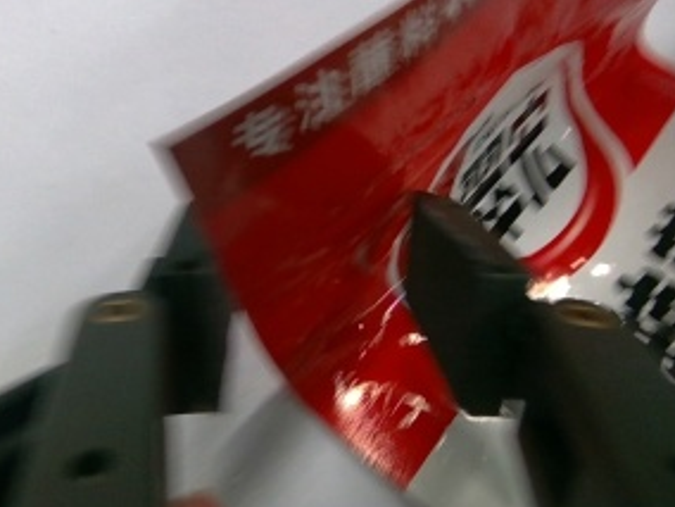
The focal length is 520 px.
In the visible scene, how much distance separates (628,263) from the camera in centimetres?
12.7

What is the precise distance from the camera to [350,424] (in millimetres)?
109

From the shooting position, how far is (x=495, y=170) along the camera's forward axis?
14.0cm

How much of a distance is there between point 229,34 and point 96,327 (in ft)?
0.44

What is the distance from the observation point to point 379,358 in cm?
11.5

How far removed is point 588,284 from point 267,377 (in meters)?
0.08

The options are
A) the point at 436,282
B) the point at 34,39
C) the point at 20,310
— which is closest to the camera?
the point at 436,282

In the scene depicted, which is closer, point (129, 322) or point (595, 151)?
point (129, 322)

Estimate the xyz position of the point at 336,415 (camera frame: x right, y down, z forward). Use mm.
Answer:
(-1, 34, 111)

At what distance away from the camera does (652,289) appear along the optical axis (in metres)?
0.12

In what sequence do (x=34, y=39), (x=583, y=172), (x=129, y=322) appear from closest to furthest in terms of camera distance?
(x=129, y=322), (x=583, y=172), (x=34, y=39)

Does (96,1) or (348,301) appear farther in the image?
(96,1)

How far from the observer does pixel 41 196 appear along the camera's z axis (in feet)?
0.45

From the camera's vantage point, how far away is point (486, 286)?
7.8 centimetres

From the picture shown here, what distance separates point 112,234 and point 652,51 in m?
0.18

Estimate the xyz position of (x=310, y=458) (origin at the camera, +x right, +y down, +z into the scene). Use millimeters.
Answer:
(-6, 43, 109)

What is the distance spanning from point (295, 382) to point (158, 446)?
0.205 ft

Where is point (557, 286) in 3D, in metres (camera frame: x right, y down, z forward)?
(0.050, 0.008, 0.123)

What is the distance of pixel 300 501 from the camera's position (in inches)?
4.12

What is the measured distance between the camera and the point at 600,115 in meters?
0.15

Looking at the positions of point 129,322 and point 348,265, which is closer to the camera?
point 129,322

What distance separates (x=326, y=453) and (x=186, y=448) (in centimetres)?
3.0

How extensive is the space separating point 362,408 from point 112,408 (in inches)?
2.55
